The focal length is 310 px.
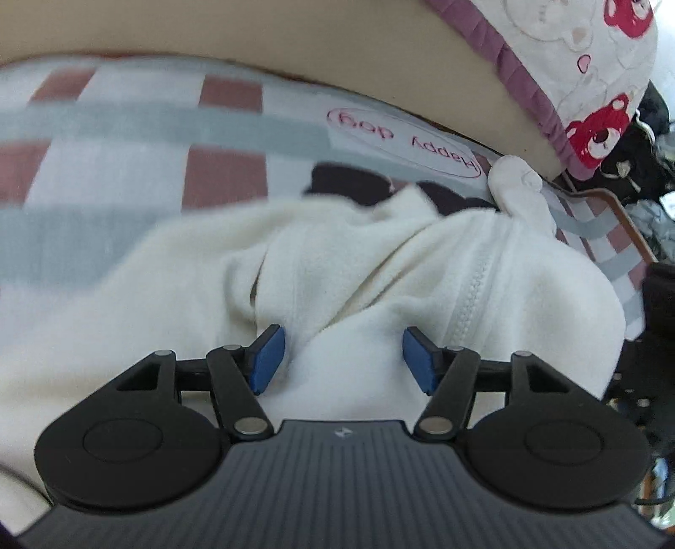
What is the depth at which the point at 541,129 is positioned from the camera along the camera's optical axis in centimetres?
45.0

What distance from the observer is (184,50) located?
26.2 cm

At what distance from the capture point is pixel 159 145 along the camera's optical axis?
0.230 metres

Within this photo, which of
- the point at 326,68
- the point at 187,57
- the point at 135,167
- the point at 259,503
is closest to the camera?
the point at 259,503

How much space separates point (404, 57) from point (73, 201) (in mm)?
385

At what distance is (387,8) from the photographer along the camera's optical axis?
0.262m

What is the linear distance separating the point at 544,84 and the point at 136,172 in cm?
55.2

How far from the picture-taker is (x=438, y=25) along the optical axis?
0.282 m

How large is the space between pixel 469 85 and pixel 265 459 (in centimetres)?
48.0

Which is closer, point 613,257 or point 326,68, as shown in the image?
point 326,68

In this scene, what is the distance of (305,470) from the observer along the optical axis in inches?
1.85

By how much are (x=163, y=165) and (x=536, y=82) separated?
51.0cm

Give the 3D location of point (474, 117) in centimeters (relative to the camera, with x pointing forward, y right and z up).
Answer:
(42.9, 21.1, 23.7)

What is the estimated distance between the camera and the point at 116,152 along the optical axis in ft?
0.677

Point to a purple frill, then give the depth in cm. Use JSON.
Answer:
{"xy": [522, 79], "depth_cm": 35.5}

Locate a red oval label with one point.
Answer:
(403, 141)

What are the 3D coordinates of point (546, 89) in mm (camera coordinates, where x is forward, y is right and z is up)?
(369, 328, 285)

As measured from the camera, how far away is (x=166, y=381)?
0.244ft

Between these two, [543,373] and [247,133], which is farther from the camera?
[247,133]

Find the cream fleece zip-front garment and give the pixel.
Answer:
(379,269)
